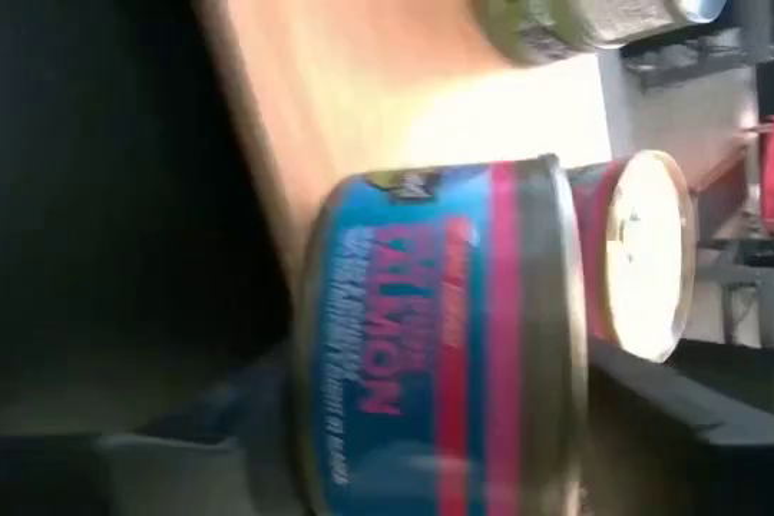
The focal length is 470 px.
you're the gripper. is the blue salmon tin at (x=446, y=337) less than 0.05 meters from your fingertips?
yes

